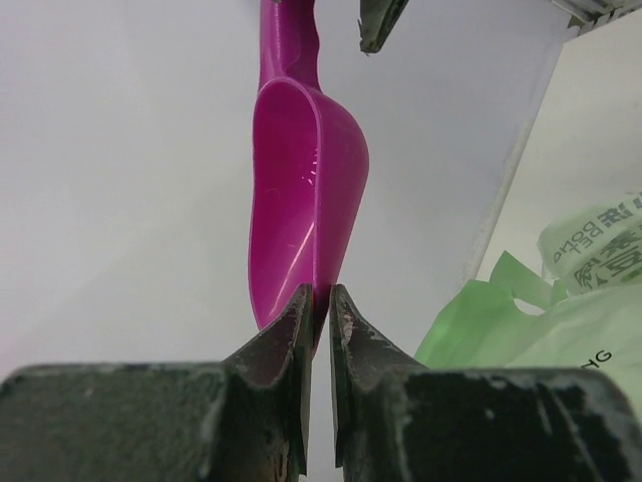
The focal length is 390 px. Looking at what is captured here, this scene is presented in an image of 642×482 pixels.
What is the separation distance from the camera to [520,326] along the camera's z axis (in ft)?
0.639

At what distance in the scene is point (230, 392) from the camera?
38 millimetres

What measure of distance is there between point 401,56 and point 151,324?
0.578 m

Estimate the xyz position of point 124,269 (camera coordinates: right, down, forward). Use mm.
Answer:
(-303, 44, 583)

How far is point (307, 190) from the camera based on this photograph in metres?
0.180

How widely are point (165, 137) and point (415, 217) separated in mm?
416

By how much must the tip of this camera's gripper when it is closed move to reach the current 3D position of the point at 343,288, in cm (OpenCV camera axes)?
(0.8, -0.3, -1.5)

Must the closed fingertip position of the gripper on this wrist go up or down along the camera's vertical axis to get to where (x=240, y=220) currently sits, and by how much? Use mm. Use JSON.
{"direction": "up", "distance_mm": 50}

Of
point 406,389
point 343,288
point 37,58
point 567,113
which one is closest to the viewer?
point 406,389

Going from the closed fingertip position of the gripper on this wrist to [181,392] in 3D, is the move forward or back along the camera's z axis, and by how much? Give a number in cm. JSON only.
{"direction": "back", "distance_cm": 11.7}

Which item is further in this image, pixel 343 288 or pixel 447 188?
pixel 447 188

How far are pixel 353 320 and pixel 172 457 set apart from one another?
0.078 metres

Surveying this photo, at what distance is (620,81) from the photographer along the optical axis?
537 mm

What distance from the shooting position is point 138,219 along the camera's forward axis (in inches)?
22.76

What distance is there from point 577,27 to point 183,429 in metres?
0.869

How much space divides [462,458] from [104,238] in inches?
25.17

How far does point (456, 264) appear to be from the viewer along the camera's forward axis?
69.4cm

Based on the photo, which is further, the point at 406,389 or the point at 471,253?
the point at 471,253

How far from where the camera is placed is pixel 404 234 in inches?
26.26

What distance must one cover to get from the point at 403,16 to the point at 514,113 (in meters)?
0.253

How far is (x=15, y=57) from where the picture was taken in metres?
0.520

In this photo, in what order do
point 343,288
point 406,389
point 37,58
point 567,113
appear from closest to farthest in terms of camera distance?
1. point 406,389
2. point 343,288
3. point 37,58
4. point 567,113

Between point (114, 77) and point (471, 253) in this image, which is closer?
point (114, 77)

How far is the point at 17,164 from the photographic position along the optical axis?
1.757ft

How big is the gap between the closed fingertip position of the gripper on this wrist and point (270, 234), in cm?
5.1

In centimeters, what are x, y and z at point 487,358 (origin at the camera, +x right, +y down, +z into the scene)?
(8.4, 6.2, 20.4)

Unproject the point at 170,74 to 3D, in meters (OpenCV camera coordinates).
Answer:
(-0.227, -0.239, 0.562)
